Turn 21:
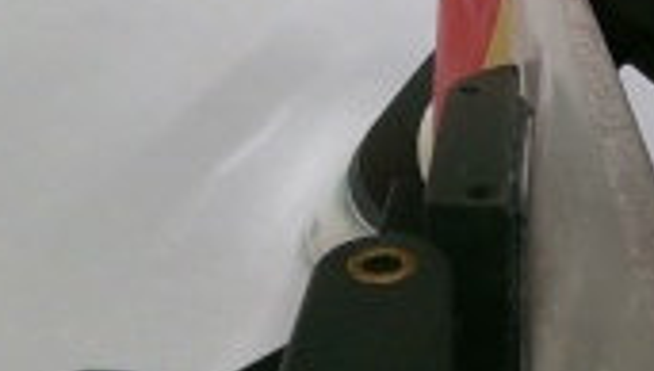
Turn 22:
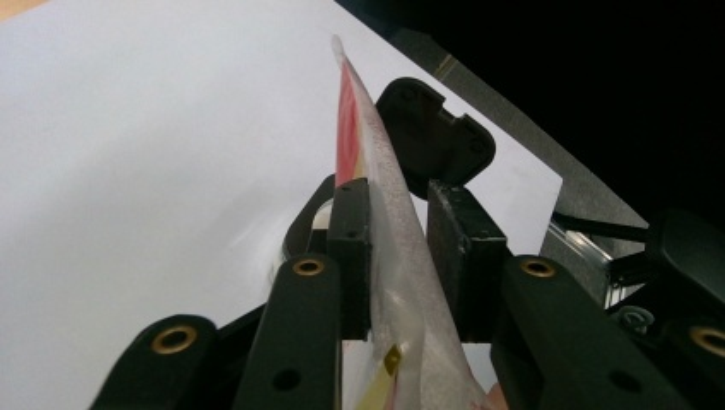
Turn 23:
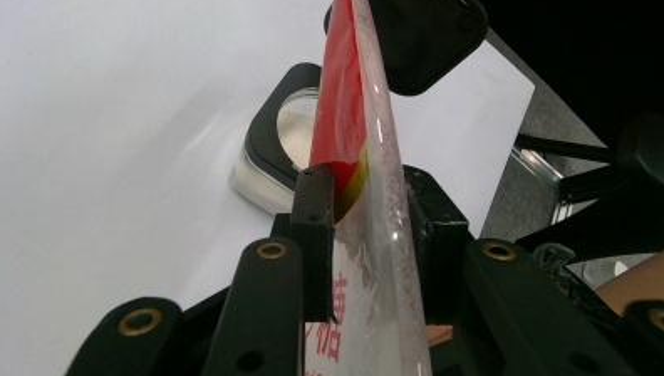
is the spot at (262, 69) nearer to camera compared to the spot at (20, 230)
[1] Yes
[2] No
2
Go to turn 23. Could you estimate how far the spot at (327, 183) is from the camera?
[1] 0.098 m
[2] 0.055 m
1
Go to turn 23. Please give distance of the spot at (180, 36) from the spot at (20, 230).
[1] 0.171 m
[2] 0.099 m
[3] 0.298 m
1
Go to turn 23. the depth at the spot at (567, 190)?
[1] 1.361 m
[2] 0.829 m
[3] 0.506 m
1
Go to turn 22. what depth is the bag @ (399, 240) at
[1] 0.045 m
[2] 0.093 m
2
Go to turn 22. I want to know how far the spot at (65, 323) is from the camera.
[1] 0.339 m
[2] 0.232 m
2
